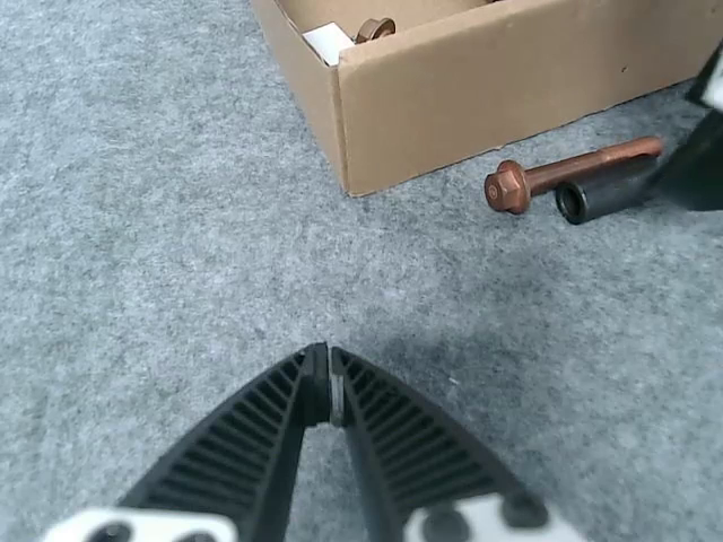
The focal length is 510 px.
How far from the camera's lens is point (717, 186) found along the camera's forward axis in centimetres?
12.8

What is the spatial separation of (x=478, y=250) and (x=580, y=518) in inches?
3.69

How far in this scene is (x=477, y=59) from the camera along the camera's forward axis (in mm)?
164

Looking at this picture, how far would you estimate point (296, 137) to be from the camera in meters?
0.222

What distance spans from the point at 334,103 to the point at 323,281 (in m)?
0.064

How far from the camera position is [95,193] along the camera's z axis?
0.210 metres

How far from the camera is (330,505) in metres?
0.156

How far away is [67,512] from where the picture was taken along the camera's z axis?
15.7 cm

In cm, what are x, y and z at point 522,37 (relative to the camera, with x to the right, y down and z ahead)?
(5.2, -7.5, 16.4)

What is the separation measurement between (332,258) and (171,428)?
81 millimetres

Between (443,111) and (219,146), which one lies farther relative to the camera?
(219,146)

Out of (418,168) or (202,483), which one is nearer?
(202,483)

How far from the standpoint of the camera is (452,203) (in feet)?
0.667

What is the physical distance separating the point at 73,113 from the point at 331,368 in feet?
0.615

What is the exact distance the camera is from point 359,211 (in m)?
0.202

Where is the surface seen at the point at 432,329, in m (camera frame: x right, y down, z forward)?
(0.025, 0.020, 0.180)

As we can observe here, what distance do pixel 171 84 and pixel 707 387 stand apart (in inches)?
9.75

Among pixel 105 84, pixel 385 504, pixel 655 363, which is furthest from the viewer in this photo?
pixel 105 84

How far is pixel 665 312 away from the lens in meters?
0.181

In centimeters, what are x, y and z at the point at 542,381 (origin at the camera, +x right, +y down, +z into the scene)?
(6.1, 3.7, 17.1)

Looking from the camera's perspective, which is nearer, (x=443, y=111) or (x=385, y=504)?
(x=385, y=504)

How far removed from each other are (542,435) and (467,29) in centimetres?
12.8

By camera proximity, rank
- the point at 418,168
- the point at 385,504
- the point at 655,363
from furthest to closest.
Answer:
the point at 418,168 > the point at 655,363 > the point at 385,504
